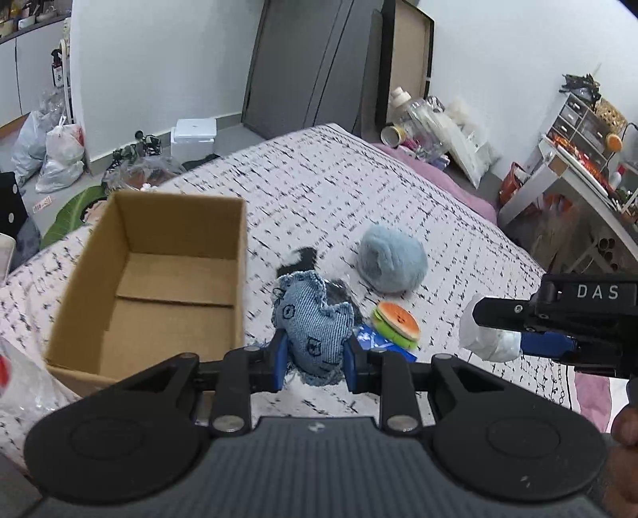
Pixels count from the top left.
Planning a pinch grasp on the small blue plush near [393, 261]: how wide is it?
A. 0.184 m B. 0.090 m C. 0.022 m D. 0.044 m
B.
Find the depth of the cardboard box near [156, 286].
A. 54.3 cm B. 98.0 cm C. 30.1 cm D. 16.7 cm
C.
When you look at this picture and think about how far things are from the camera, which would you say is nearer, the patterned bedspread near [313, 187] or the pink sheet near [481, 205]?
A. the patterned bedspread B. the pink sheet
A.
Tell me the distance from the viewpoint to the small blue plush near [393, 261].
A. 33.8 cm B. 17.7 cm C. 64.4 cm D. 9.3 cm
A.
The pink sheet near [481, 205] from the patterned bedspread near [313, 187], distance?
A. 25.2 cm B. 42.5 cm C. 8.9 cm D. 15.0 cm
B.
